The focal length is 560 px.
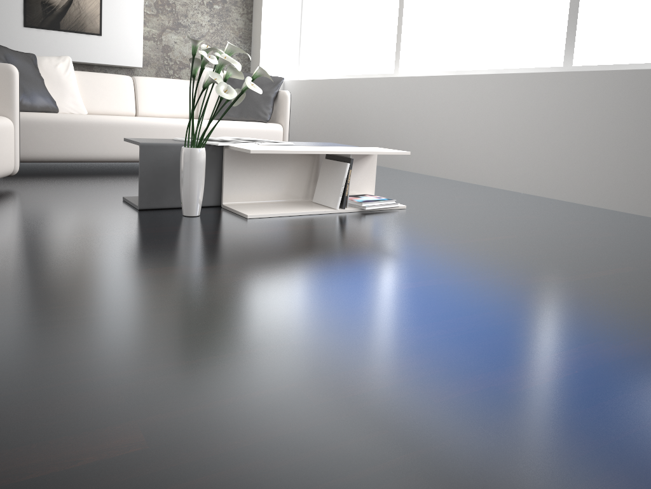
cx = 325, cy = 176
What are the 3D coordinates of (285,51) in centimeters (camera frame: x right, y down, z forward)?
(-52, -162, 723)

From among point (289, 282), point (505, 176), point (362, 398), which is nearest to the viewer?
point (362, 398)

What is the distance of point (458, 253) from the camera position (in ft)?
7.05

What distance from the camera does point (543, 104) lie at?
394 centimetres

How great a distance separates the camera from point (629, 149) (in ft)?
11.2

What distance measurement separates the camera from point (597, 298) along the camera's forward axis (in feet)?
5.50

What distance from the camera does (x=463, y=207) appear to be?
3273mm

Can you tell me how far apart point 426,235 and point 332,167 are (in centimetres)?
72

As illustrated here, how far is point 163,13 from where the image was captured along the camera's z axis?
6644mm

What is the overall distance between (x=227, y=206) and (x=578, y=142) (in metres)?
2.40

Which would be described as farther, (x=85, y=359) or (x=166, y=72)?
(x=166, y=72)

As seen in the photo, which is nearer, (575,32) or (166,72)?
(575,32)

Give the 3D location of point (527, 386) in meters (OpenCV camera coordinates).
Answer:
(0.39, 0.41, 1.09)

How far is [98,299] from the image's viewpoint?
1.42m

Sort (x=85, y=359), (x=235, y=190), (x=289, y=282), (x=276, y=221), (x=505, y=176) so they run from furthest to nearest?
1. (x=505, y=176)
2. (x=235, y=190)
3. (x=276, y=221)
4. (x=289, y=282)
5. (x=85, y=359)

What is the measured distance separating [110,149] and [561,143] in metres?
3.13

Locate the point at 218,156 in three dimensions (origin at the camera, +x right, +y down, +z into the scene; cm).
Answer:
(-53, -10, 278)

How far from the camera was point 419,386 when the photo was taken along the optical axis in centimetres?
106

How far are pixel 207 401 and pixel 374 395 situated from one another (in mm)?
299

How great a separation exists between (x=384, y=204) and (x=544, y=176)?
1.55 m

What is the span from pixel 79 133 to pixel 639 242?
3402mm

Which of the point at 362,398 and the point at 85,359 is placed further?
the point at 85,359

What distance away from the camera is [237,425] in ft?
2.96
